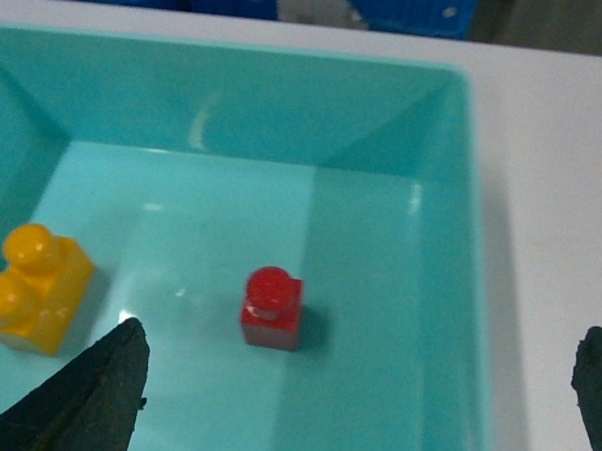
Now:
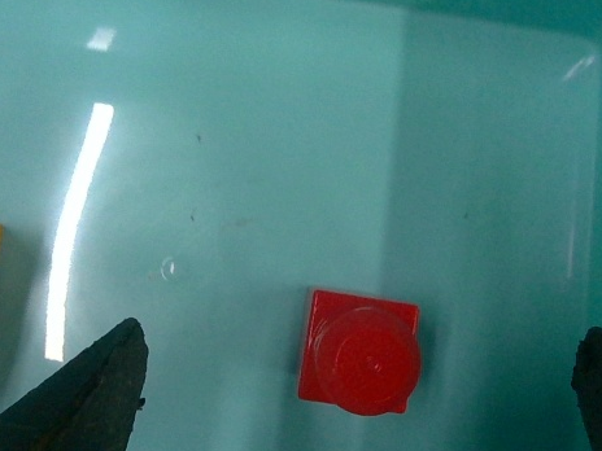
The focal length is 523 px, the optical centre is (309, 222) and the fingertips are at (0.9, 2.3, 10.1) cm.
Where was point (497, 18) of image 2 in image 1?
[360, 169]
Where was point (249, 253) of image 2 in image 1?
[225, 281]
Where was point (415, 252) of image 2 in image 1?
[318, 279]
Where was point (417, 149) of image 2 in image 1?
[319, 230]
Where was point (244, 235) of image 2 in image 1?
[223, 272]
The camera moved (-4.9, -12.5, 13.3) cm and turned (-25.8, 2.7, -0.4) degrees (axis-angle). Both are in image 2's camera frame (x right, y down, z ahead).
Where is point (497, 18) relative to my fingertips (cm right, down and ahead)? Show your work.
Match in image 1: (360, 169)
Lens distortion: small
Without the rotation = (360, 169) rotated by (25.8, -2.7, 0.4) degrees = (343, -98)
Shift in x = 343 − 497 = -154 px
Pixels from centre = 343 − 309 = 34 px
Depth = (focal length × move right − pixels from centre × move ahead) / shift = (523 × (-4.9) − 34 × 13.3) / (-154) = (-2562.7 − 452.2) / (-154) = -3014.9 / (-154) = 19.6 cm
Right of the camera = (x − centre x) × depth / focal length = (497 − 309) × 19.6 / 523 = 7.0 cm
Down from the camera = (y − centre y) × depth / focal length = (18 − 222) × 19.6 / 523 = -7.6 cm
From the fingertips = (right, down, depth) − fingertips = (7.0, -7.6, 19.6) − (0.9, 2.3, 10.1) = (6.1, -9.9, 9.5) cm
Would the fingertips close on that exact spot? no
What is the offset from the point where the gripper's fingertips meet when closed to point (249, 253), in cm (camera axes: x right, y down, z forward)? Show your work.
Match in image 1: (225, 281)
Lens distortion: small
Without the rotation = (225, 281) rotated by (25.8, -2.7, 0.4) degrees = (194, 37)
Shift in y = 37 − 253 = -216 px
Pixels from centre = 37 − 222 = -185 px
Depth = (focal length × move down − pixels from centre × move ahead) / shift = (523 × (-12.5) − (-185) × 13.3) / (-216) = (-6537.5 − (-2460.5)) / (-216) = -4077 / (-216) = 18.9 cm
Right of the camera = (x − centre x) × depth / focal length = (249 − 309) × 18.9 / 523 = -2.2 cm
Down from the camera = (y − centre y) × depth / focal length = (253 − 222) × 18.9 / 523 = 1.1 cm
From the fingertips = (right, down, depth) − fingertips = (-2.2, 1.1, 18.9) − (0.9, 2.3, 10.1) = (-3.1, -1.2, 8.8) cm
Would the fingertips close on that exact spot? no
